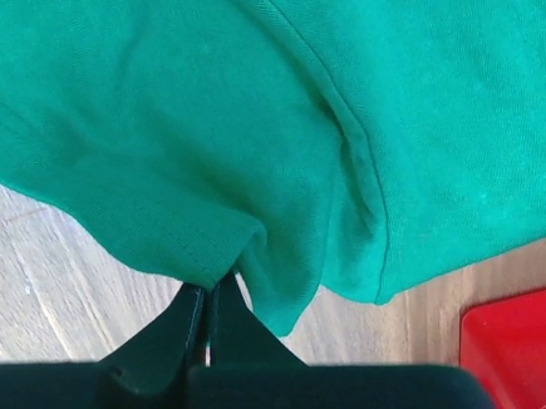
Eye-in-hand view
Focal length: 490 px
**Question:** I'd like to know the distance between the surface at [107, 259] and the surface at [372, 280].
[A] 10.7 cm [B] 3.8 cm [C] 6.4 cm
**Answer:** A

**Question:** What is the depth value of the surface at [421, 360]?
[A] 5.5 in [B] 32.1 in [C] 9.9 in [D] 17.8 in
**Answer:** C

